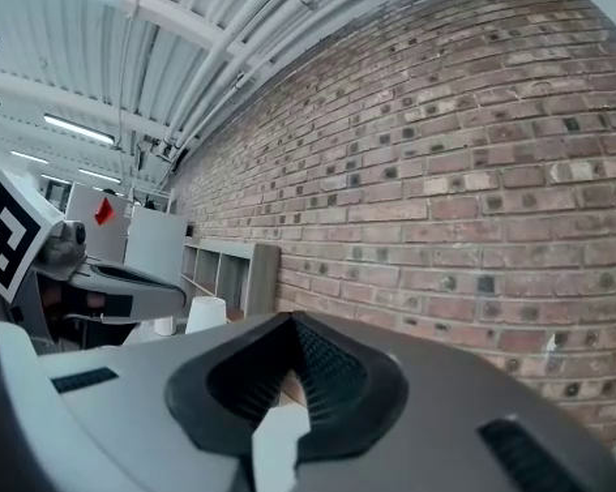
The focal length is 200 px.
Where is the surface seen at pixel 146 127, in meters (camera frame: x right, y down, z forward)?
(-2.218, -1.586, 1.915)

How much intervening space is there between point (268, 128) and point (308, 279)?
0.89 metres

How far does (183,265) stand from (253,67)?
1.48 m

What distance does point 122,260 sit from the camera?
120.3 centimetres

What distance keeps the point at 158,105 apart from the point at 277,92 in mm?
1905

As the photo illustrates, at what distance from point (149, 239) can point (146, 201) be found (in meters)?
1.02

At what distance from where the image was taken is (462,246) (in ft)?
1.31

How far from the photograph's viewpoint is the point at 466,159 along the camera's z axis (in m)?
0.40

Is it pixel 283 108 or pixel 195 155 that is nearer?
pixel 283 108

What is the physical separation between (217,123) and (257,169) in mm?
1367

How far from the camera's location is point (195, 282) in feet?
3.37

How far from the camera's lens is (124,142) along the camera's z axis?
2396 millimetres

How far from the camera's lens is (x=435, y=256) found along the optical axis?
0.44 metres

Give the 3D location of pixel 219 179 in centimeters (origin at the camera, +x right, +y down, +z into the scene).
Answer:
(-68.5, -50.9, 138.8)

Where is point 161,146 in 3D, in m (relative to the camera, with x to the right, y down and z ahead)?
(-2.047, -1.342, 2.114)

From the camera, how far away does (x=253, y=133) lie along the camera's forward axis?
1.12 m

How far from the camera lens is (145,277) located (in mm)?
159

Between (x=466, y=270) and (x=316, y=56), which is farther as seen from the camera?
(x=316, y=56)

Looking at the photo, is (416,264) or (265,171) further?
(265,171)

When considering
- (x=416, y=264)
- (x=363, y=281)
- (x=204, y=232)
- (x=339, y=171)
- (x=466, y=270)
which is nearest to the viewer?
(x=466, y=270)

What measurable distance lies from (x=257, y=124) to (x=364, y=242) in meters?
1.06

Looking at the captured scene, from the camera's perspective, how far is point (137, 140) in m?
2.32

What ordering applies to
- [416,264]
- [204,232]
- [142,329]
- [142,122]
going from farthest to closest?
[142,122], [204,232], [142,329], [416,264]
